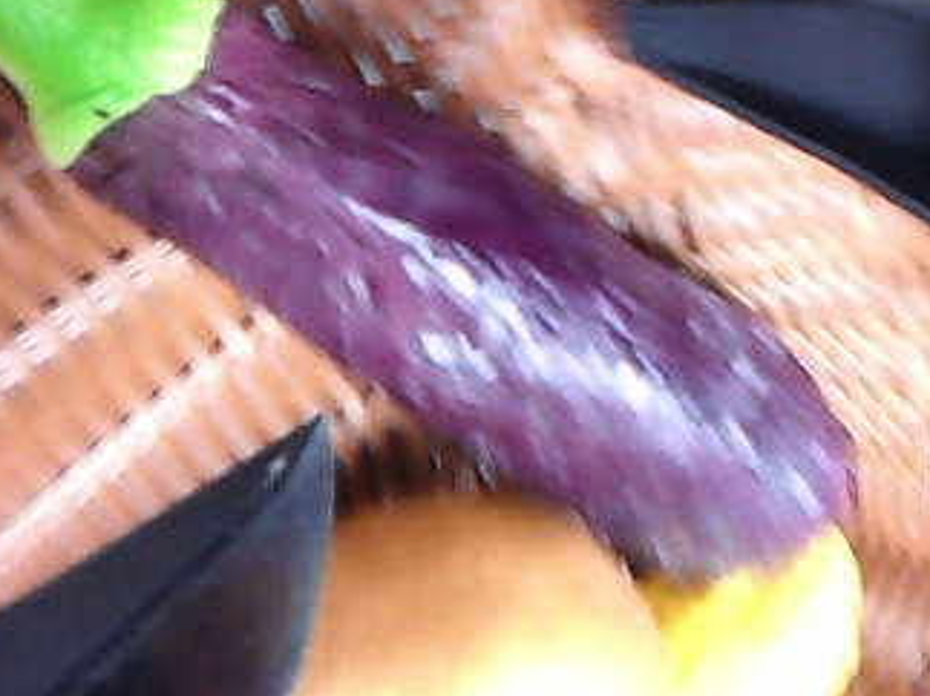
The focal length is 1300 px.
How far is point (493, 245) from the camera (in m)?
0.189
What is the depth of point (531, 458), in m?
0.201
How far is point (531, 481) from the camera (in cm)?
20.6
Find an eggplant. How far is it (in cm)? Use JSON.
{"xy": [597, 378], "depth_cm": 19.8}
